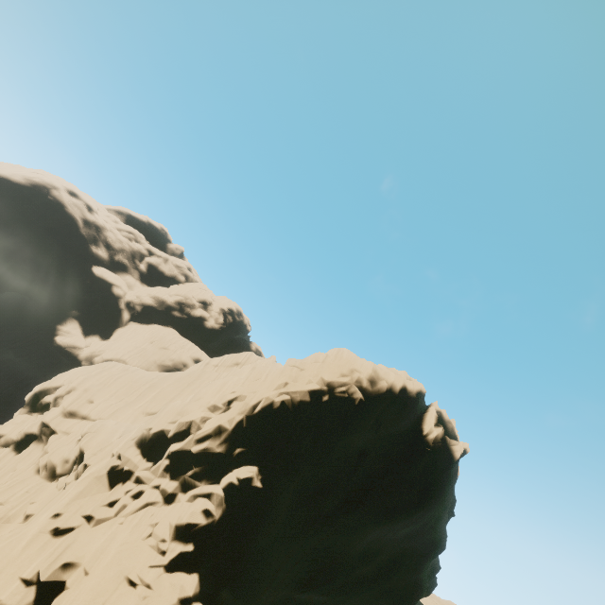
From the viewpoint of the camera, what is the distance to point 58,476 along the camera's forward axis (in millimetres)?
22609

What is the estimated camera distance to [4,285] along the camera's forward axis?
76875 millimetres

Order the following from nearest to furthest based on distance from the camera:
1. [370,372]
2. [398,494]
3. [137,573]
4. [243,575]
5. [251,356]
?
[137,573] → [243,575] → [398,494] → [370,372] → [251,356]

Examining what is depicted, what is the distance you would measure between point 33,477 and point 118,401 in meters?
8.44

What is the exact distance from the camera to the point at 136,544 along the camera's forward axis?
15.4 m

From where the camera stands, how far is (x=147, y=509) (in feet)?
56.1

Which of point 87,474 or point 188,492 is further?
point 87,474

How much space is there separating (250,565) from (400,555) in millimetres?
11196

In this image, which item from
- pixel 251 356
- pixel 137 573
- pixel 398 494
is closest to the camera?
pixel 137 573

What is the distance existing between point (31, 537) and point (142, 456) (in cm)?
597

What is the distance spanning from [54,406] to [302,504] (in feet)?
92.3

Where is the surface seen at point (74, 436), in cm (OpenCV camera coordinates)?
(-1960, 1148, 2597)

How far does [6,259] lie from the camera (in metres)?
79.4

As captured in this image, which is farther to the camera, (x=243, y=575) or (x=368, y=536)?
(x=368, y=536)

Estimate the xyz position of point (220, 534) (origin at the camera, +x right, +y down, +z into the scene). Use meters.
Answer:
(-4.21, 11.95, 15.57)

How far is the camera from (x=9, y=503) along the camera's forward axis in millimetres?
19391

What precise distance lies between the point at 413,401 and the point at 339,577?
12519 mm

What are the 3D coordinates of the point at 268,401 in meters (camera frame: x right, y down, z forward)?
(-2.03, 5.98, 18.30)

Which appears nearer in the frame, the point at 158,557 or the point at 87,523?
the point at 158,557

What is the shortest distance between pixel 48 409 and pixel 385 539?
34.3 m

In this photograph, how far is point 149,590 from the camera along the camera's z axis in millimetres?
13391

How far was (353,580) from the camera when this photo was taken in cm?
2020

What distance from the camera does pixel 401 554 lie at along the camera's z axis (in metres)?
21.0
